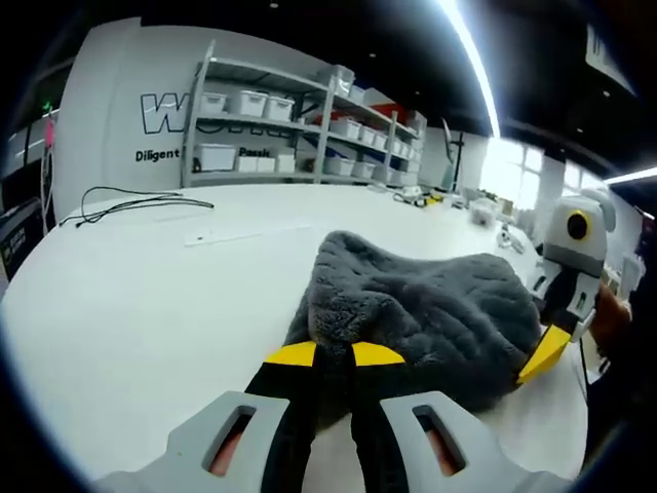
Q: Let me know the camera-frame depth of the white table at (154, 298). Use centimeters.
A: 16.9 cm.
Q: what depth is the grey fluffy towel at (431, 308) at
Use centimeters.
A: It's 11.7 cm away.
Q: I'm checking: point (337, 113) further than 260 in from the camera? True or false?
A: False.
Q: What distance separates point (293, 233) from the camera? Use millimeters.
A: The camera is 412 mm from point (293, 233).
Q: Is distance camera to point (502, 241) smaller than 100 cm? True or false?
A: True.
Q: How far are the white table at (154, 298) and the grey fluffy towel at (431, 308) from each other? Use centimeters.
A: Just about 25.6 cm.
